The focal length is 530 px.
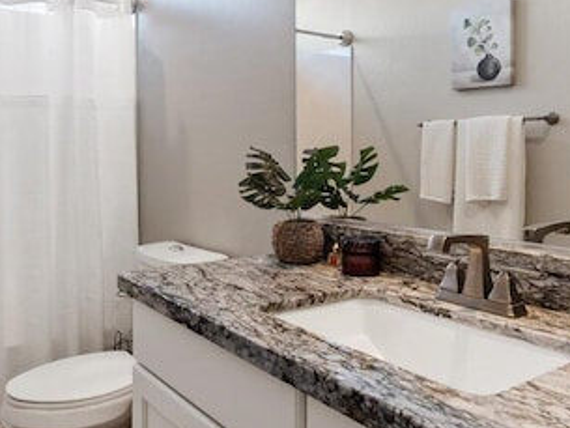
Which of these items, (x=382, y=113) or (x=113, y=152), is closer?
(x=382, y=113)

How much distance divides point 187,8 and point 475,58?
1216mm

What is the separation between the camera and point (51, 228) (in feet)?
6.57

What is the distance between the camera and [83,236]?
6.80 feet

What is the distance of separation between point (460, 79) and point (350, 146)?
338 millimetres

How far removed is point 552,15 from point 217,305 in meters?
0.82

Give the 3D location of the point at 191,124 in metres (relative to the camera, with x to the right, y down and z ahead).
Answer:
(-0.37, -0.35, 2.00)

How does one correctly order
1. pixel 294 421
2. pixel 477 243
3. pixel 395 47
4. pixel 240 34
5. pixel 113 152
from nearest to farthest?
pixel 294 421 < pixel 477 243 < pixel 395 47 < pixel 240 34 < pixel 113 152

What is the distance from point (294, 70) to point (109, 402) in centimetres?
113

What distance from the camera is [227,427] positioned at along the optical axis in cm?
92

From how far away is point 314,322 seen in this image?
3.56 ft

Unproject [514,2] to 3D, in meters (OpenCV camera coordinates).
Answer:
(0.45, -0.42, 1.09)

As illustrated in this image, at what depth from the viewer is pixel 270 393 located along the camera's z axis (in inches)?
32.4

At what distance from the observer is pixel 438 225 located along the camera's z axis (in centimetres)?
129

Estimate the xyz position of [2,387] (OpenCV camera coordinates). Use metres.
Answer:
(-1.06, 0.65, 1.92)

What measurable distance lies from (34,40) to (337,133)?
1293 mm

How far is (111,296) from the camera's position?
2165 mm

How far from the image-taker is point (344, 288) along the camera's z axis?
1164 millimetres

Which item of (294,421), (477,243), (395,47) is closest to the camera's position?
(294,421)

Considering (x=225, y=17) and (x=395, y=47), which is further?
(x=225, y=17)

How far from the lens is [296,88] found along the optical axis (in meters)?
1.55

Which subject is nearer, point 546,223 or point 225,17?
point 546,223

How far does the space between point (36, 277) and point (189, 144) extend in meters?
0.79
